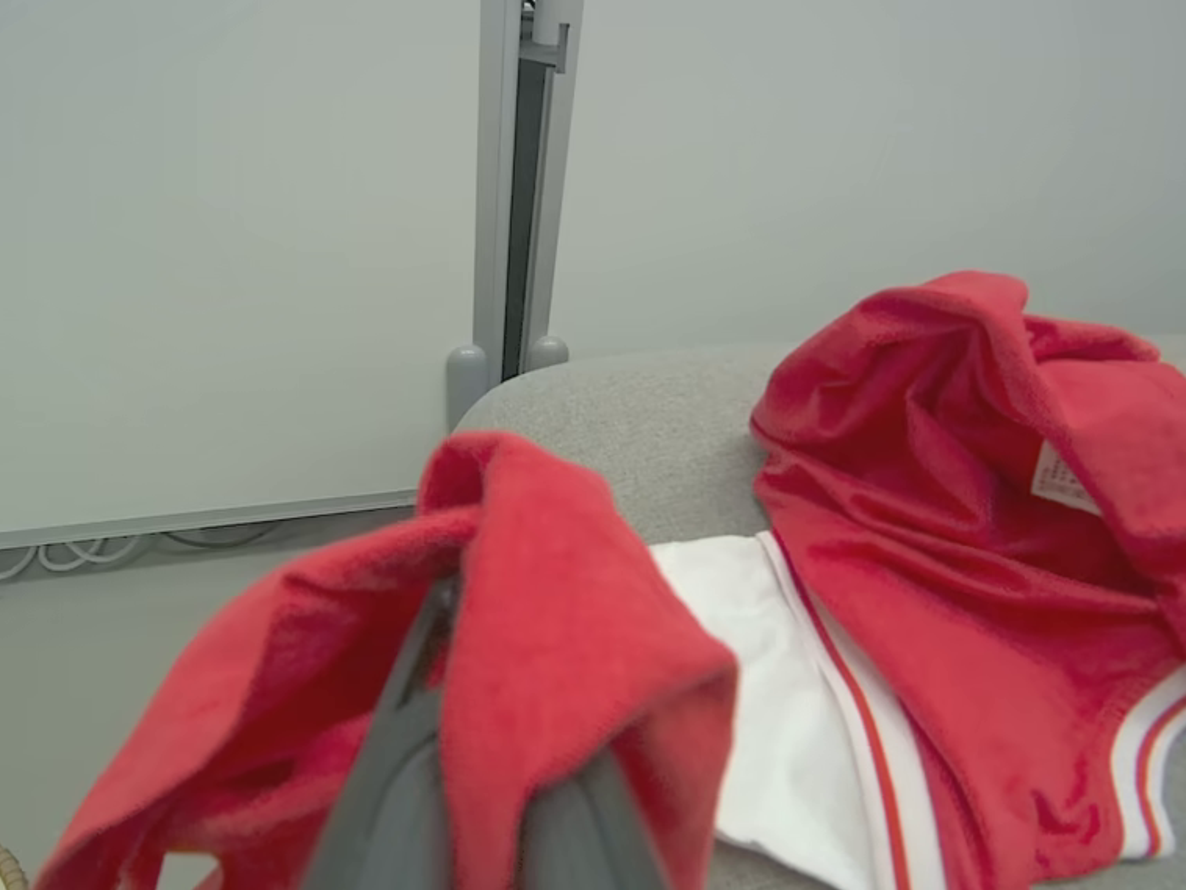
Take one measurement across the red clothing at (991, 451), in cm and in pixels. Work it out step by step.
Physical size ≈ 16.2 cm
Edge pixels: (884, 292), (1178, 728)
Size in the image = √((1178 - 884)² + (728 - 292)²) = 526 px
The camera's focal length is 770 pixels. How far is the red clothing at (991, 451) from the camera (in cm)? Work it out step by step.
Depth = focal length × physical size / size in the image = 770 × 16.2 / 526 = 23.7 cm
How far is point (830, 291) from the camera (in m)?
0.76
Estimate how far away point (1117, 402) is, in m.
0.21
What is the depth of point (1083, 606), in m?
0.23
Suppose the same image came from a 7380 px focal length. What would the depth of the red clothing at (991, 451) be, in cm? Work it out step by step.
Depth = focal length × physical size / size in the image = 7380 × 16.2 / 526 = 227.3 cm
